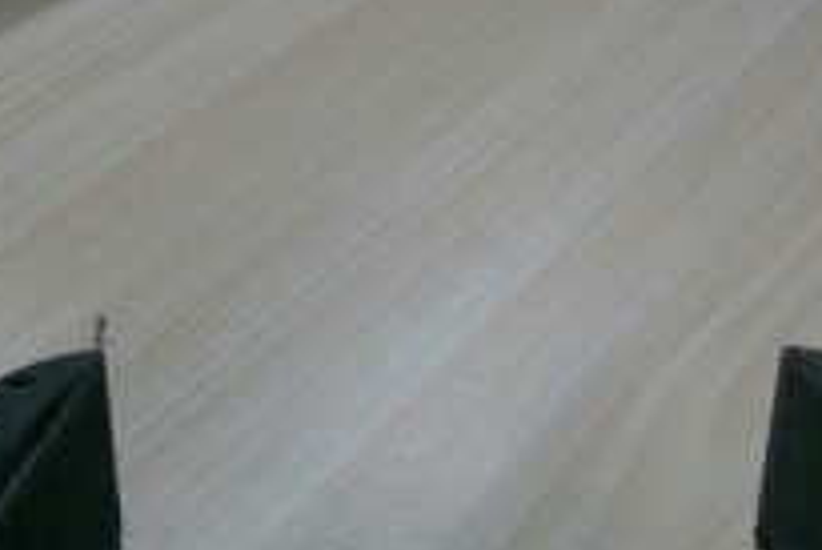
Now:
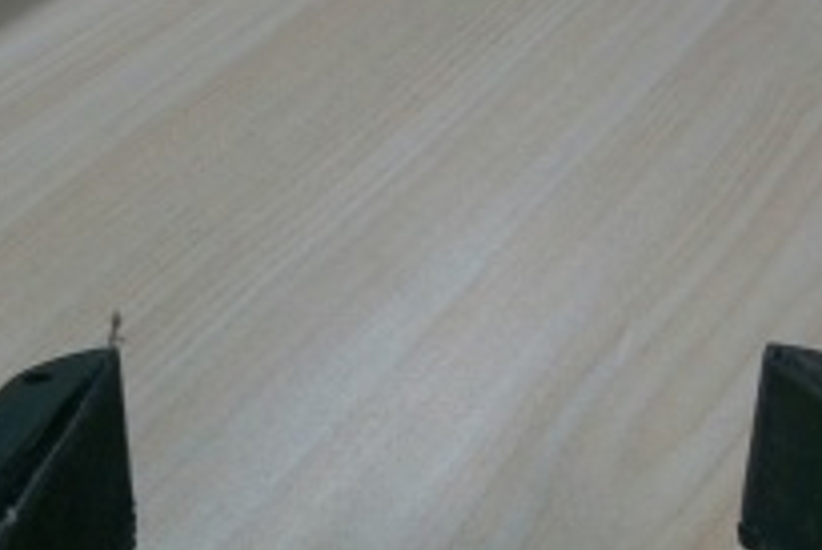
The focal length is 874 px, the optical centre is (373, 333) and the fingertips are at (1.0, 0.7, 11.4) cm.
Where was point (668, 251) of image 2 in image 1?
[760, 229]
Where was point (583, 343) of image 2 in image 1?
[675, 314]
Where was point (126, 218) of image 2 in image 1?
[218, 171]
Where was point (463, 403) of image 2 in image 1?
[555, 366]
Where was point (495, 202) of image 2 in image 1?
[587, 172]
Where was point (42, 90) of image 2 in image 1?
[136, 40]
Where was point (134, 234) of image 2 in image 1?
[226, 187]
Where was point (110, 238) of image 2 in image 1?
[202, 189]
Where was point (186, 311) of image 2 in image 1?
[280, 262]
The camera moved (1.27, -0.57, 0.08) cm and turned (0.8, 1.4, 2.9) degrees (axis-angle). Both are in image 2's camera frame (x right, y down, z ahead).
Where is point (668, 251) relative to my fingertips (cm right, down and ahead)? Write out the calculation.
Same point in image 1: (760, 229)
Lens distortion: small
With the camera's turn undone = (760, 229) rotated by (-0.8, -1.4, -2.9) degrees = (729, 224)
Disparity in x = 729 - 668 = 61 px
Pixels from centre = 729 - 373 = 356 px
Depth = (focal length × move right - pixels from centre × move ahead) / disparity = (874 × 1.27 - 356 × 0.08) / 61 = (1109.98 - 28.48) / 61 = 1081.5 / 61 = 17.7 cm
Right of the camera = (x - centre x) × depth / focal length = (668 - 373) × 17.7 / 874 = 6.0 cm
Down from the camera = (y - centre y) × depth / focal length = (251 - 333) × 17.7 / 874 = -1.7 cm
Offset = (right, down, depth) - fingertips = (6.0, -1.7, 17.7) - (1.0, 0.7, 11.4) = (5.0, -2.4, 6.3) cm
Between the fingers? no
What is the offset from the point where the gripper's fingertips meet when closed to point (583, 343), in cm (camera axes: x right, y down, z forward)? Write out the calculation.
Same point in image 1: (675, 314)
Lens distortion: small
With the camera's turn undone = (675, 314) rotated by (-0.8, -1.4, -2.9) degrees = (650, 312)
Disparity in x = 650 - 583 = 67 px
Pixels from centre = 650 - 373 = 277 px
Depth = (focal length × move right - pixels from centre × move ahead) / disparity = (874 × 1.27 - 277 × 0.08) / 67 = (1109.98 - 22.16) / 67 = 1087.82 / 67 = 16.2 cm
Right of the camera = (x - centre x) × depth / focal length = (583 - 373) × 16.2 / 874 = 3.9 cm
Down from the camera = (y - centre y) × depth / focal length = (343 - 333) × 16.2 / 874 = 0.2 cm
Offset = (right, down, depth) - fingertips = (3.9, 0.2, 16.2) - (1.0, 0.7, 11.4) = (2.9, -0.5, 4.8) cm
Between the fingers? no
